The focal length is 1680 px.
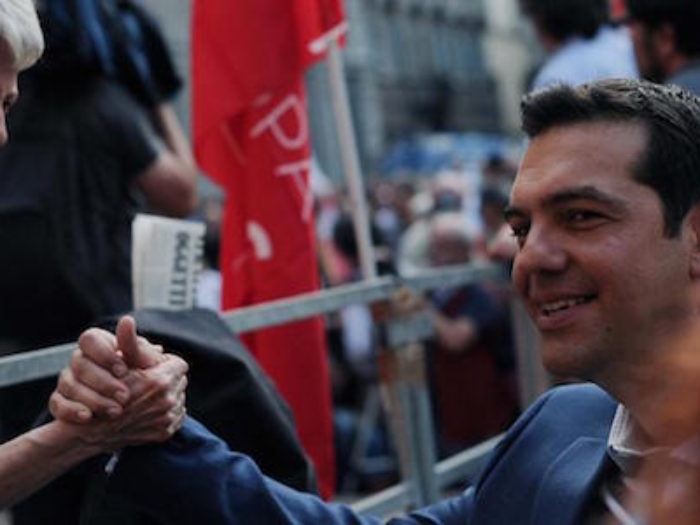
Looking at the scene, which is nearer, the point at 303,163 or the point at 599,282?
the point at 599,282

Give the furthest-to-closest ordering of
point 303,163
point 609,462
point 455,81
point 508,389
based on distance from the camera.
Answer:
point 455,81, point 508,389, point 303,163, point 609,462

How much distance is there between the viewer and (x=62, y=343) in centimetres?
447

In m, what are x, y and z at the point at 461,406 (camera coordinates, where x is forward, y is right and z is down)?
(7.59, 0.50, 0.65)

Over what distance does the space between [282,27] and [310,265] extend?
639 millimetres

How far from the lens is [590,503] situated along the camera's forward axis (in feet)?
7.73

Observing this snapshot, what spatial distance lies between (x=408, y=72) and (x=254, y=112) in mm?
47089

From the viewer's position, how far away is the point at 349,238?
10666 mm

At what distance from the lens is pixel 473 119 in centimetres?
5721

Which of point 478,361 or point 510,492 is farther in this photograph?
point 478,361

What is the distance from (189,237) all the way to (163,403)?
94 cm

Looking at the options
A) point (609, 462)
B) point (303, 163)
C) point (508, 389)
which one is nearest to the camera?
point (609, 462)

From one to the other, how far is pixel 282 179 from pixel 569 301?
2.09 m

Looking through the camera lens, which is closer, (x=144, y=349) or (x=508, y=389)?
(x=144, y=349)

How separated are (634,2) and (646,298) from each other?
2194 mm

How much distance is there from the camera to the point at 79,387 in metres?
2.54

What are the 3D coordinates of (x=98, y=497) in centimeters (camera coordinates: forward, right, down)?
(266, -40, 38)

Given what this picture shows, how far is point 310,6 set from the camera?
450 centimetres

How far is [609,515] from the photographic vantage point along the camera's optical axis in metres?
2.32

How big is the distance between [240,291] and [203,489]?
2032mm

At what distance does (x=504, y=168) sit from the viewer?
16143 millimetres

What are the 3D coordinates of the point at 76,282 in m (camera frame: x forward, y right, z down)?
(4.37, -0.72, 0.05)

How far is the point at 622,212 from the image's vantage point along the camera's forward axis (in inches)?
96.5
